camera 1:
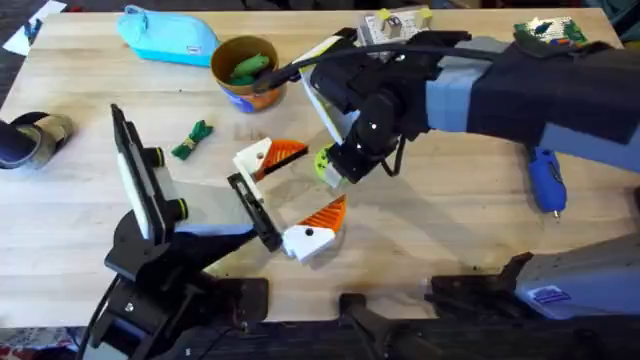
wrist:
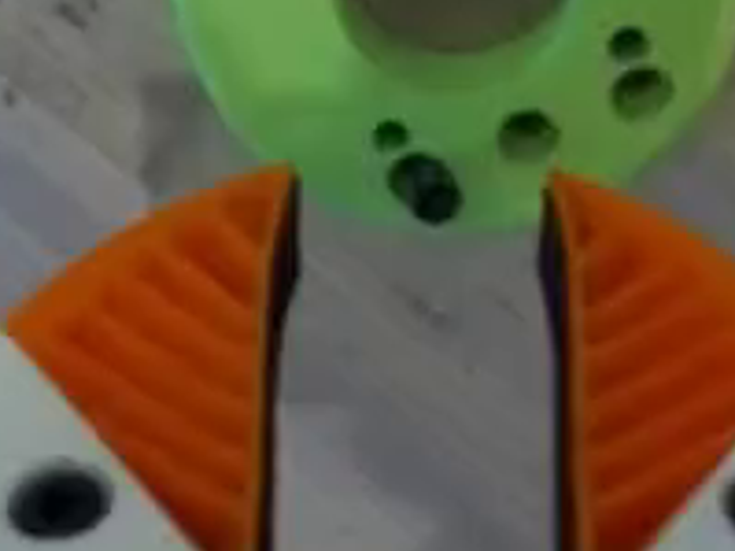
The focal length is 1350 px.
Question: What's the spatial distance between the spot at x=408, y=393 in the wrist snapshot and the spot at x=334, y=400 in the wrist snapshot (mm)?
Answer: Roughly 14 millimetres

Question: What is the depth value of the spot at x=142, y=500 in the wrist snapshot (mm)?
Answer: Roughly 119 millimetres

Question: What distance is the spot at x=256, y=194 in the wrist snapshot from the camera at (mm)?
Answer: Roughly 166 millimetres

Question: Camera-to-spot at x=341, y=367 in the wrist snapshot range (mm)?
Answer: Roughly 260 millimetres

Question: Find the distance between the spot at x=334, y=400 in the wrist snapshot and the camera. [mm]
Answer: Roughly 265 millimetres

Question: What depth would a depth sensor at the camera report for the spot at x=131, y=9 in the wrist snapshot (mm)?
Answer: Roughly 223 millimetres

